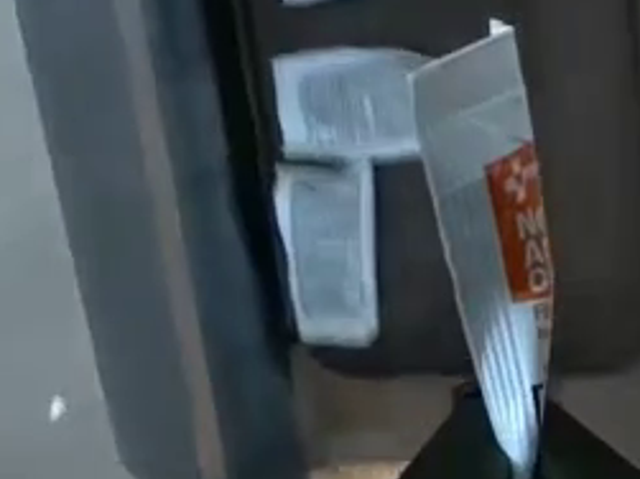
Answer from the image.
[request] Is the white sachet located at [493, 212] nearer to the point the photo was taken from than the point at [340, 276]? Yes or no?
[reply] yes
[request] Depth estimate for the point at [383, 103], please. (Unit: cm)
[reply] about 23.8 cm
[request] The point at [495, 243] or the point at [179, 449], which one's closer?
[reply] the point at [495, 243]
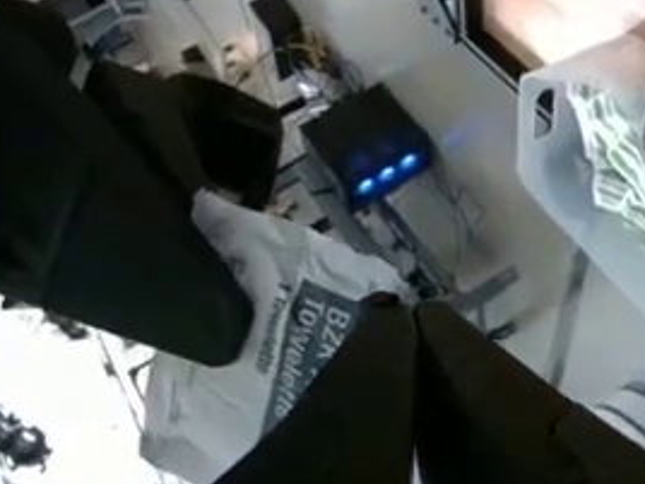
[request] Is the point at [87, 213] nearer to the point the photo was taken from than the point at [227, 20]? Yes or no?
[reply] yes
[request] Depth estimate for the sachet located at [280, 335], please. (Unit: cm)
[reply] about 13.1 cm
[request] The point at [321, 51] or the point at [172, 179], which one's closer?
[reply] the point at [172, 179]
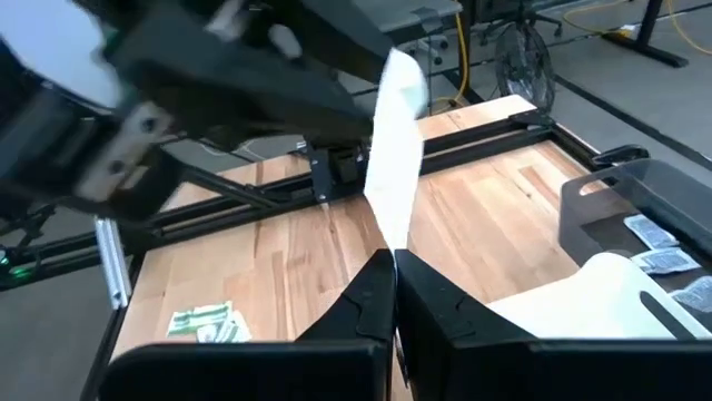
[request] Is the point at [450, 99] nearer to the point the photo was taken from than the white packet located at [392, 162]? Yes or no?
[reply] no
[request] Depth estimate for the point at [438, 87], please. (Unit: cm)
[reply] about 273.1 cm
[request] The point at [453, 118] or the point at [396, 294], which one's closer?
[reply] the point at [396, 294]
